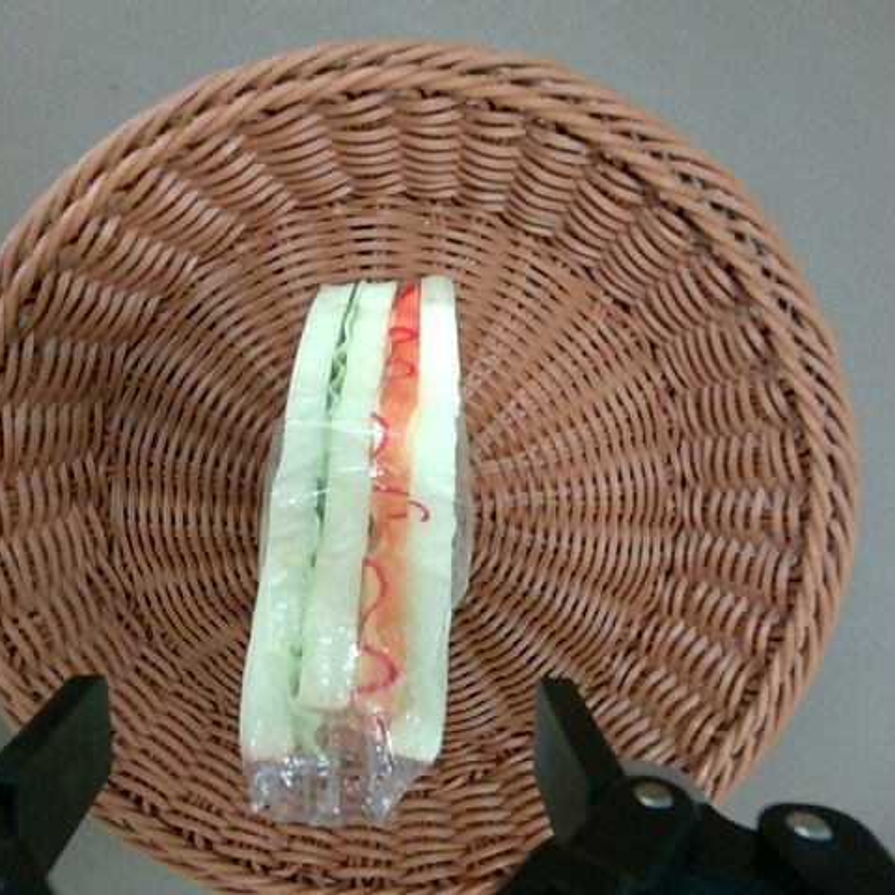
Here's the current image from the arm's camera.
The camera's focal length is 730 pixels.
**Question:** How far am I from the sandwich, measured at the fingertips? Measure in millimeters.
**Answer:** 38 mm

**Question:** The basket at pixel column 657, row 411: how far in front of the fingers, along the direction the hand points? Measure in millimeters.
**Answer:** 106 mm

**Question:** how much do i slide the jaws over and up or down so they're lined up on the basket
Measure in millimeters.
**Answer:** right by 112 mm, up by 52 mm

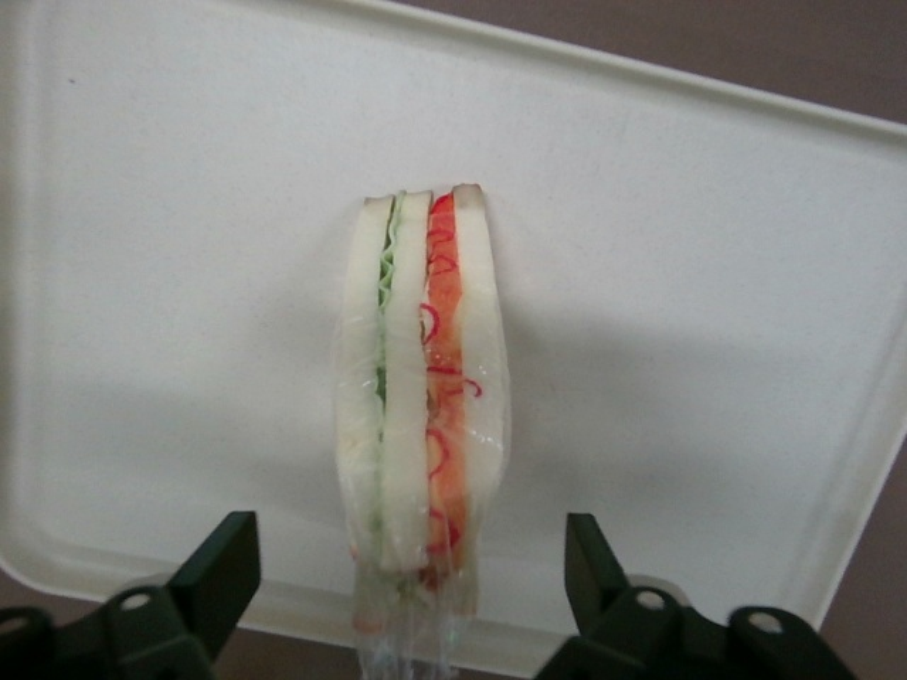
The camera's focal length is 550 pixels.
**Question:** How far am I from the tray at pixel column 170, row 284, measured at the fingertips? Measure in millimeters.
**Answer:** 145 mm

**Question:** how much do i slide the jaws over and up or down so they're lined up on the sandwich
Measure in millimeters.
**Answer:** right by 1 mm, up by 31 mm

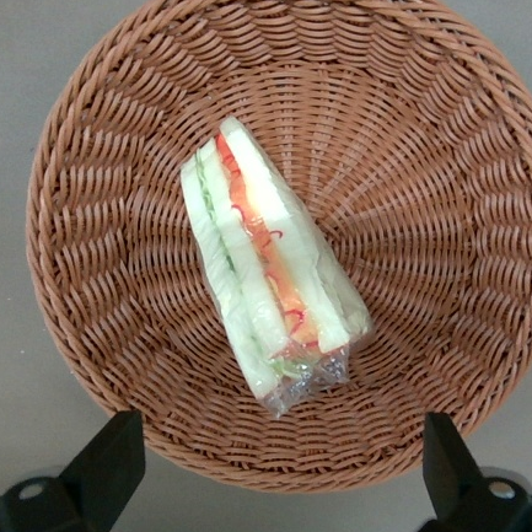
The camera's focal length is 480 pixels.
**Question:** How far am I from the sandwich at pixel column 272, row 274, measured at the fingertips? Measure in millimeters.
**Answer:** 67 mm

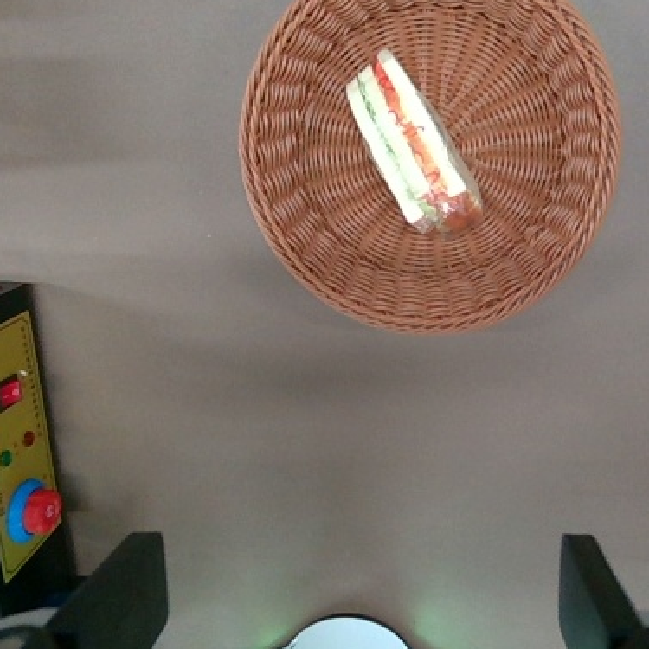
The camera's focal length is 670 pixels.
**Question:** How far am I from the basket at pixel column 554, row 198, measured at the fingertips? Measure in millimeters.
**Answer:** 443 mm

